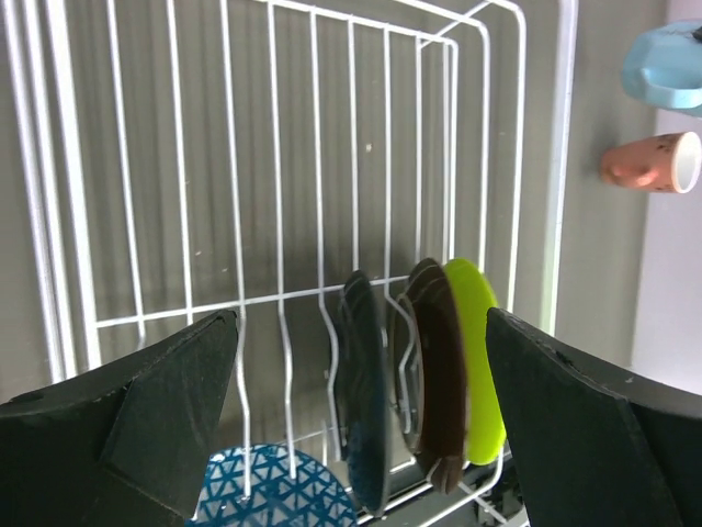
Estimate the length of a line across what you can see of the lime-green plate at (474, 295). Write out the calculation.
Real size ≈ 13.9 cm
Opposite edges: (467, 260), (492, 461)
Apparent size = √((492 - 467)² + (461 - 260)²) = 203 px
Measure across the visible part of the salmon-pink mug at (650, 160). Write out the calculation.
Real size ≈ 6.2 cm
Opposite edges: (650, 137), (650, 191)
Apparent size = 191 - 137 = 54 px
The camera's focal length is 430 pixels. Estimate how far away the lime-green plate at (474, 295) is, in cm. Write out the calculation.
Distance = focal length × real size / apparent size = 430 × 13.9 / 203 = 29.4 cm
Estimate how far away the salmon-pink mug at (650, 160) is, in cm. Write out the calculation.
Distance = focal length × real size / apparent size = 430 × 6.2 / 54 = 49.4 cm
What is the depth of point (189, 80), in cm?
26.2
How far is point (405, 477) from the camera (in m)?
0.42
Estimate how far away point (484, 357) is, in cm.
27.1
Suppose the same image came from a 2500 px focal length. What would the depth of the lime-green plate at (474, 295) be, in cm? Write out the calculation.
Distance = focal length × real size / apparent size = 2500 × 13.9 / 203 = 171.2 cm
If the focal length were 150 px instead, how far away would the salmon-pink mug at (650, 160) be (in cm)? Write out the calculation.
Distance = focal length × real size / apparent size = 150 × 6.2 / 54 = 17.2 cm
